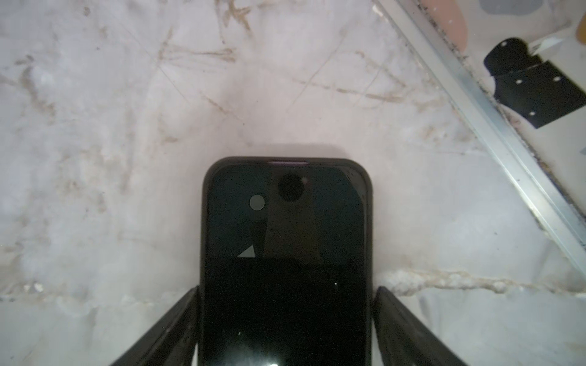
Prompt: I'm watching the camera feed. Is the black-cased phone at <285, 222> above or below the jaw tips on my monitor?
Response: above

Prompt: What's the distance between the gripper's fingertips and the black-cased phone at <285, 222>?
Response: 34 mm

